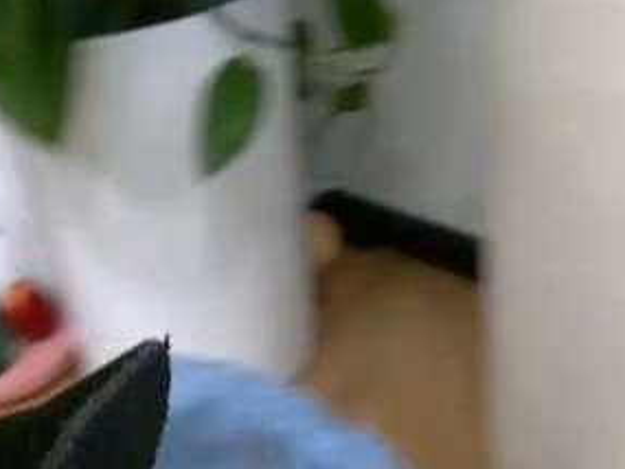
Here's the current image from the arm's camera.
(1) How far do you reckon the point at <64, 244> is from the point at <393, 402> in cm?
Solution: 47.1
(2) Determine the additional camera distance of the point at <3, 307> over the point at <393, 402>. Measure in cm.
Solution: 21.3
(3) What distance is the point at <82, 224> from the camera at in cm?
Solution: 94.5
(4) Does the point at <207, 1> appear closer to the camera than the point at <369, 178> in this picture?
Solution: yes
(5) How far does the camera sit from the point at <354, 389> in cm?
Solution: 103.5
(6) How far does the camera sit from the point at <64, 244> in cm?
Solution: 98.0
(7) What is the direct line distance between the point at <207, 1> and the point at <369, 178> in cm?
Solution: 46.6
